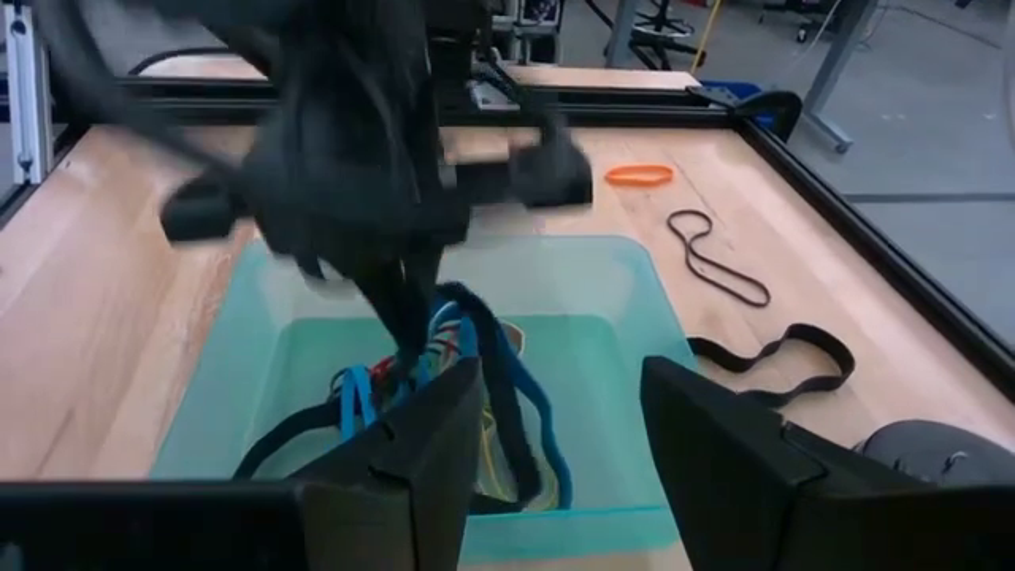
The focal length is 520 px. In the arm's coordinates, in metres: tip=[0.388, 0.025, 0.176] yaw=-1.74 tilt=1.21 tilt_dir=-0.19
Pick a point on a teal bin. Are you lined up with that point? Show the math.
Teal bin: at (573, 287)
Spot straight below the gripper: below the image
Error right in the image: about 0.044 m
Error up in the image: about 0.203 m
Image right, in the arm's axes = (cos(yaw), sin(yaw)) = (cos(-1.74), sin(-1.74)) = (-0.168, -0.986)
Image up, in the arm's axes = (-sin(yaw), cos(yaw)) = (0.986, -0.168)
Move = error right * image right + error up * image up = 0.044 * (-0.168, -0.986) + 0.203 * (0.986, -0.168) = (0.193, -0.077) m
Goal = tip + move = (0.388, 0.025) + (0.193, -0.077) = (0.581, -0.052) m
Length of the move = sqrt(0.193^2 + (-0.077)^2) = 0.208 m
Lined up (within 0.02 m)? 0.208 >= 0.02, so no
